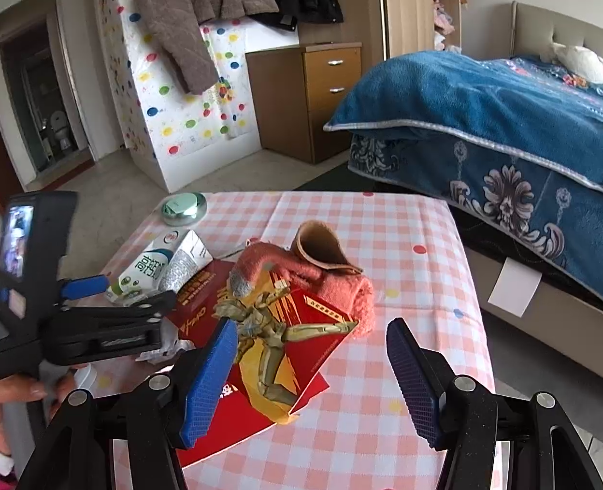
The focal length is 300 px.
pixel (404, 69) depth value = 38.4 centimetres
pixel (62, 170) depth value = 247.5 centimetres
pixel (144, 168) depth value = 161.0 centimetres
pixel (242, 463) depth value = 16.0 centimetres
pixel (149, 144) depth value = 128.6 centimetres
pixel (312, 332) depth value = 17.6 centimetres
